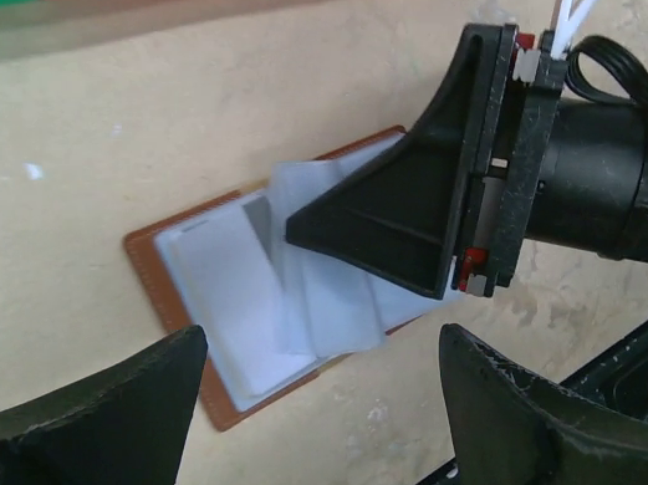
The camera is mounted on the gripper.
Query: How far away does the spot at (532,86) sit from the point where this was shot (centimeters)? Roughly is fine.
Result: 15
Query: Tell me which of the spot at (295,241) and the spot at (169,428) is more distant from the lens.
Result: spot at (295,241)
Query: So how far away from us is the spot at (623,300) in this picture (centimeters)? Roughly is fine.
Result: 35
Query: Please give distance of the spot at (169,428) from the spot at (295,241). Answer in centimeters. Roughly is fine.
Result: 12
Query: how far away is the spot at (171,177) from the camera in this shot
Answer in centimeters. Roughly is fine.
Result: 23
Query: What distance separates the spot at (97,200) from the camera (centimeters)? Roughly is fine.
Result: 22
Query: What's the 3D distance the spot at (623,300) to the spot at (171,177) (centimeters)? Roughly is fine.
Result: 33
